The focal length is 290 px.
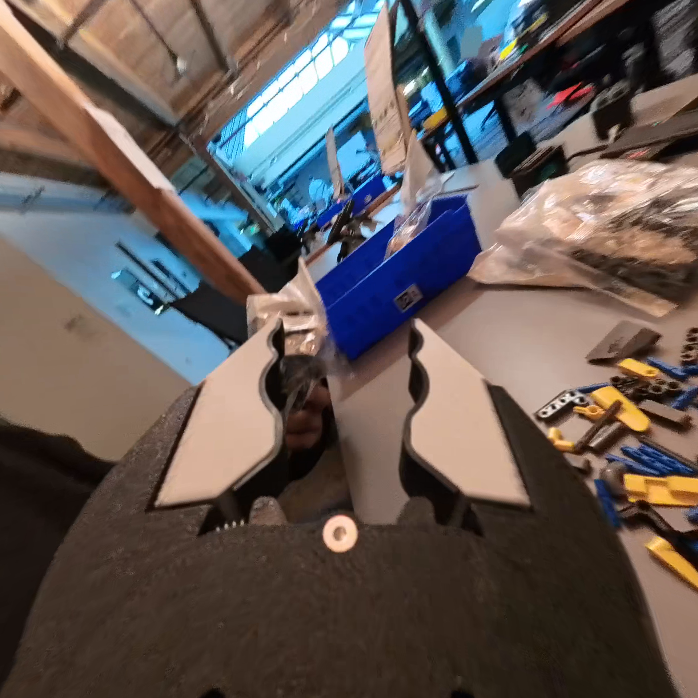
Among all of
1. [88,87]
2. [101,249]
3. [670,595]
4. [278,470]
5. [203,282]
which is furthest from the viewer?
[101,249]

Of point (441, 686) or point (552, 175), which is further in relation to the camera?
point (552, 175)

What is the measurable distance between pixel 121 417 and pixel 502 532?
16.494 ft

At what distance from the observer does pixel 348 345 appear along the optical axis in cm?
47.4

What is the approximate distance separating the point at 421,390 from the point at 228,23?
6.456 metres

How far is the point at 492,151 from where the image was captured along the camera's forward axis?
12.786 feet

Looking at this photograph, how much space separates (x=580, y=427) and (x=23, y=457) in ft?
1.742

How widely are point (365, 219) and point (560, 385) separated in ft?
3.864

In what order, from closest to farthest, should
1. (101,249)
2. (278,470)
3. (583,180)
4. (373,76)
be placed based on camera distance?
1. (278,470)
2. (583,180)
3. (373,76)
4. (101,249)

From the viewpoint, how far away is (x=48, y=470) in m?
0.322

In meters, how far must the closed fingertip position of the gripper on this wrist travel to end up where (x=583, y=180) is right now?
0.336

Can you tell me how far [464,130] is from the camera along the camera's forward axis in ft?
4.521

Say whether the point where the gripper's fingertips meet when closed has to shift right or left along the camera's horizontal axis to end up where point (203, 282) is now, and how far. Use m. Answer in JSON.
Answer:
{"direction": "left", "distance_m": 0.692}

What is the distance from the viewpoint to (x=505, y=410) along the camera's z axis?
3.28 inches

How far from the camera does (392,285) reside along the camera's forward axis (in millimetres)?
444

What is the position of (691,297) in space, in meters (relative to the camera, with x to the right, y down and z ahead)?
(0.263, -0.040, 0.225)

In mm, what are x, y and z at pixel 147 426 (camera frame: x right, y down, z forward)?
(-2805, 1078, 4068)

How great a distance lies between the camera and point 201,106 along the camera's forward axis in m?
4.977

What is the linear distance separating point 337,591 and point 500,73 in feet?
9.429

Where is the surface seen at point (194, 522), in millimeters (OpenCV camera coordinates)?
(-30, 34, 57)

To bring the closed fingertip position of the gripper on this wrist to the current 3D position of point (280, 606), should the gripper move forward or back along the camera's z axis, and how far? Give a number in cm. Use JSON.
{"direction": "back", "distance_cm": 10.9}

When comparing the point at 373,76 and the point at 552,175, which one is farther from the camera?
the point at 373,76

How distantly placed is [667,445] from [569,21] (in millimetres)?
2528

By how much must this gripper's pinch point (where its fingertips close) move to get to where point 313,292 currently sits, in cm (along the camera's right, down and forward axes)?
(-2.3, -2.3, 4.2)

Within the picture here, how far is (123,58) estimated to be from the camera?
11.253ft

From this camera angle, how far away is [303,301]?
200 mm

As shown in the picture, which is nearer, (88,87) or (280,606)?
(280,606)
